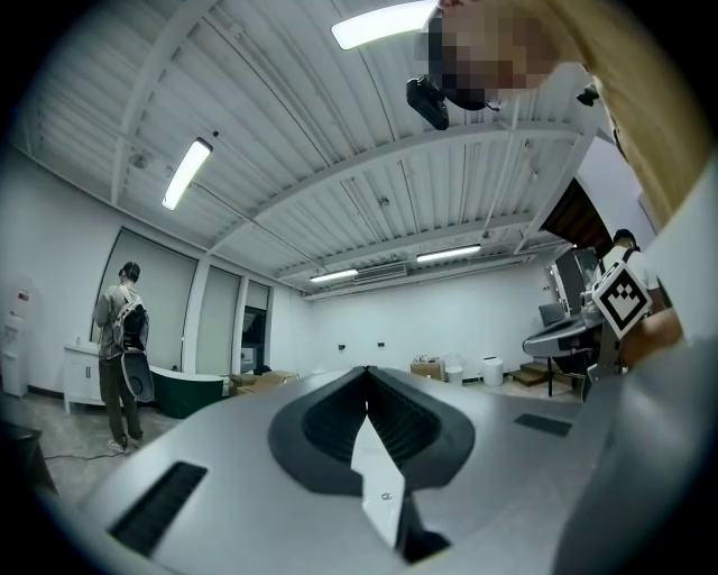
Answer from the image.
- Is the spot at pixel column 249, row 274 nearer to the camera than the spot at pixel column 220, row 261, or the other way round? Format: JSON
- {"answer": "spot at pixel column 220, row 261"}
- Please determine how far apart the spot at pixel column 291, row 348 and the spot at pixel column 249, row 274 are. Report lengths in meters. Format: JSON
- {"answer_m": 2.15}
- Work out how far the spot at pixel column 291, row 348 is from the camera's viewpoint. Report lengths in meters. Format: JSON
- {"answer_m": 4.10}
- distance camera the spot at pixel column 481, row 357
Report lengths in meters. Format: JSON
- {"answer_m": 3.14}
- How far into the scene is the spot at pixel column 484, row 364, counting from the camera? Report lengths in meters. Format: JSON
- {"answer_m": 2.86}
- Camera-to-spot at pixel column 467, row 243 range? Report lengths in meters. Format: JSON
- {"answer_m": 3.08}
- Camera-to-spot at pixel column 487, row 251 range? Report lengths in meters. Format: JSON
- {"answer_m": 3.40}
